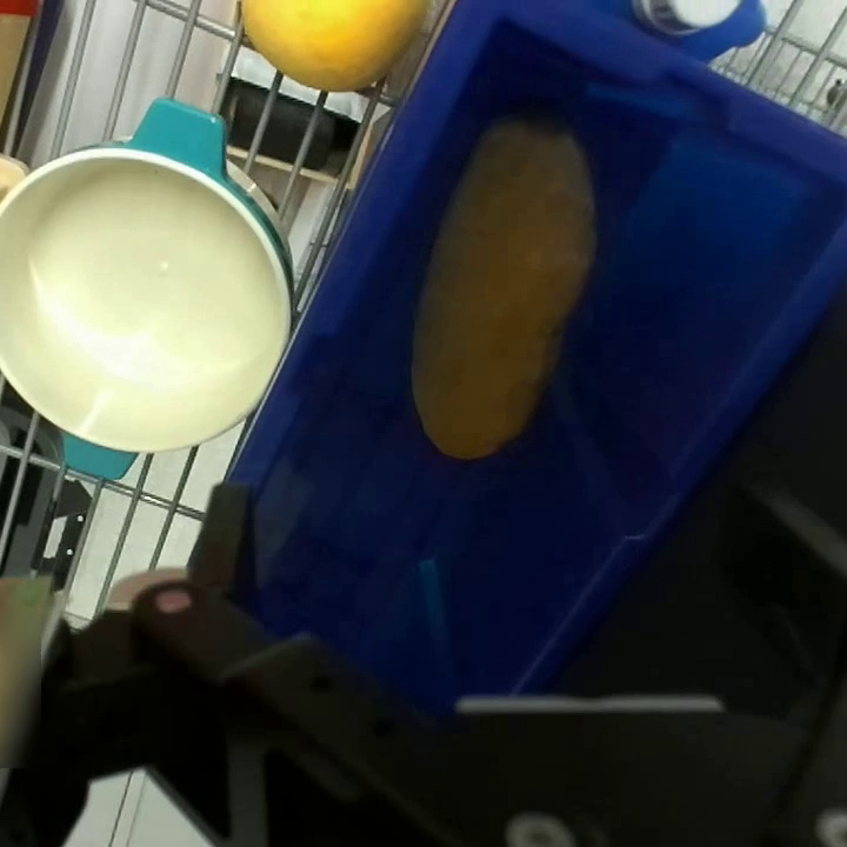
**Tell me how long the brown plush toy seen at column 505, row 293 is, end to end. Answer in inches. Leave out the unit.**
5.2

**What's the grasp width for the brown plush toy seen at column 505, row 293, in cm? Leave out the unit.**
5.8

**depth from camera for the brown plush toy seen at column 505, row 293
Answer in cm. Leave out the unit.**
32.7

